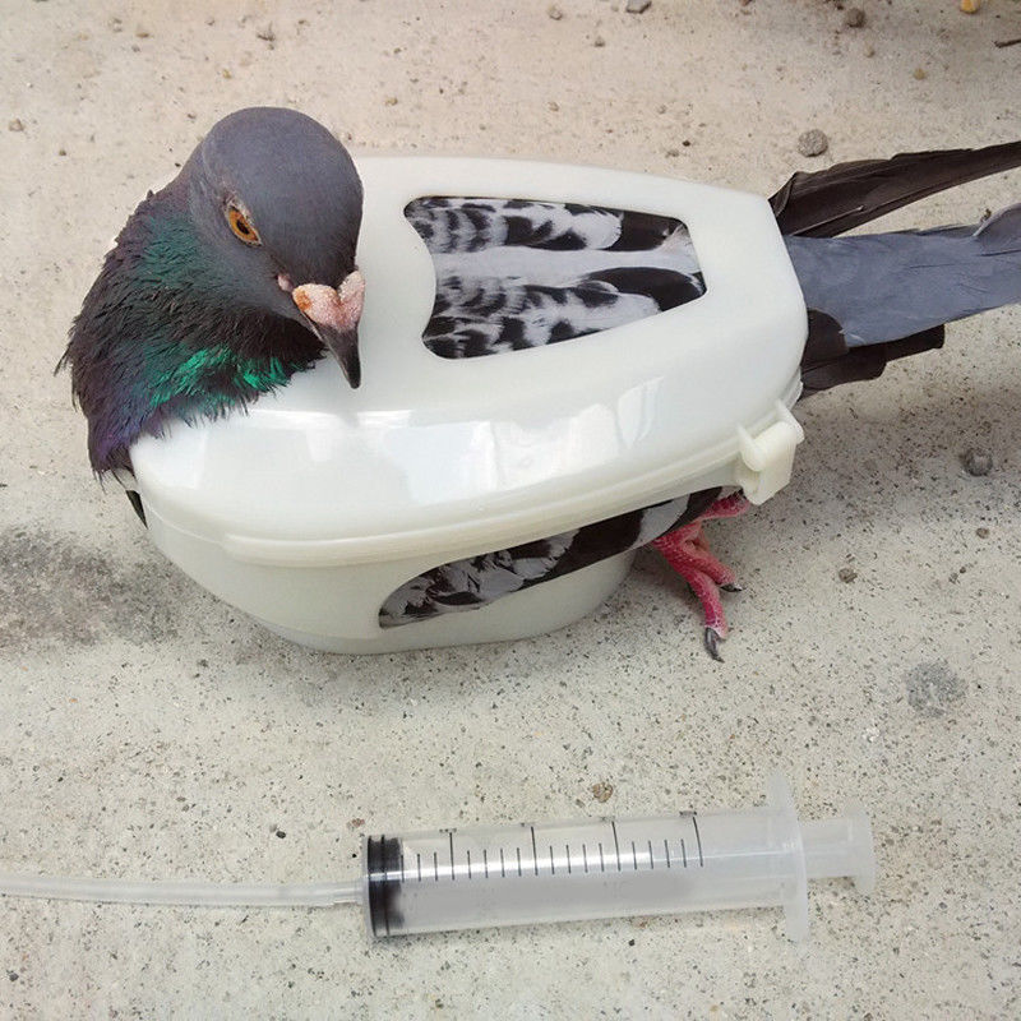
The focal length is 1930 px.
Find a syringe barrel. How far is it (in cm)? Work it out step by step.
Position in the image: (586, 869)
Endpoints: (368, 885), (800, 854)
Size in pixels = √((800 − 368)² + (885 − 854)²) = 433 px
Actual size ≈ 9.5 cm
Depth = focal length × actual size ÷ size in pixels = 1930 × 9.5 ÷ 433 = 42.3 cm
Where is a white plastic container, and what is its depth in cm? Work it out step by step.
Position in the image: (484, 428)
Endpoints: (167, 555), (800, 295)
Size in pixels = √((800 − 167)² + (555 − 295)²) = 684 px
Actual size ≈ 14.7 cm
Depth = focal length × actual size ÷ size in pixels = 1930 × 14.7 ÷ 684 = 41.5 cm
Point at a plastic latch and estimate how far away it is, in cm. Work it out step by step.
Position in the image: (768, 456)
Endpoints: (749, 499), (789, 410)
Size in pixels = √((789 − 749)² + (499 − 410)²) = 98 px
Actual size ≈ 2.1 cm
Depth = focal length × actual size ÷ size in pixels = 1930 × 2.1 ÷ 98 = 41.4 cm
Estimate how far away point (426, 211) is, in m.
0.441
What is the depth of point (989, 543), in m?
0.490
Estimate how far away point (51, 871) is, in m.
0.436
